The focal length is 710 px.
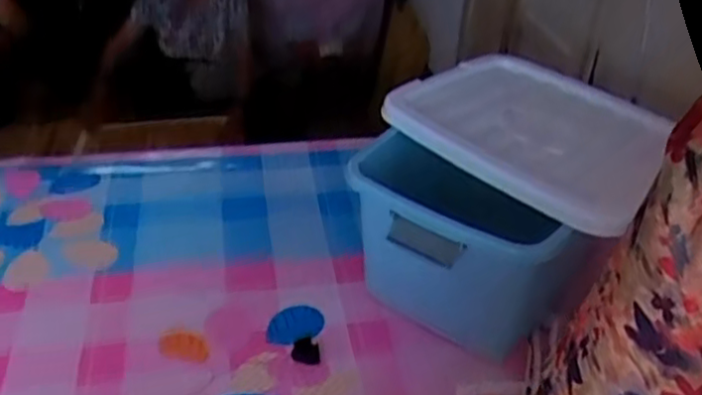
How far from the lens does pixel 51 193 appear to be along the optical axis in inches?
43.99

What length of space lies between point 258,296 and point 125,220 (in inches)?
9.92

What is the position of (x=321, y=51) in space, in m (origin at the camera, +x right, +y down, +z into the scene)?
(-0.086, -0.431, 2.078)

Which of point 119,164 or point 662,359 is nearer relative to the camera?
point 662,359

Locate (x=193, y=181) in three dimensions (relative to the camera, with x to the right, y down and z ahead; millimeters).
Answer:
(-264, -28, 1186)

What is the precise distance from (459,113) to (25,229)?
65.8 centimetres

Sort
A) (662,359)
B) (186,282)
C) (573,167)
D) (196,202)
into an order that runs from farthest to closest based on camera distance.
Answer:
(196,202)
(186,282)
(573,167)
(662,359)

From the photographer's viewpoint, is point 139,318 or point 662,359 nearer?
point 662,359

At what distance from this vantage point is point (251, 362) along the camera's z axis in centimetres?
91.3

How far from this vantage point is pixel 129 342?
92.5cm

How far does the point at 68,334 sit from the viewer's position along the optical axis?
92.3 centimetres

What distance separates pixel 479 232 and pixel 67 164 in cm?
72.8

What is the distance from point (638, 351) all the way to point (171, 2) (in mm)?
1523

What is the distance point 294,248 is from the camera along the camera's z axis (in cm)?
109.8

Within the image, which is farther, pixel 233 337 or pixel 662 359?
pixel 233 337

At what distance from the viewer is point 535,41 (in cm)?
137.7

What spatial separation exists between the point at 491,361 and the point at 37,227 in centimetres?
68.6

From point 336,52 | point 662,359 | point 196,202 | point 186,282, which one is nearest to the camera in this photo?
point 662,359

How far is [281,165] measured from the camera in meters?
1.194

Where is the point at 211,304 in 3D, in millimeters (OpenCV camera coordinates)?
(-197, 151, 997)

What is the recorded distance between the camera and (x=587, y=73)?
1226 mm

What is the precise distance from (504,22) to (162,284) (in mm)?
966

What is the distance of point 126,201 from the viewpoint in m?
1.123
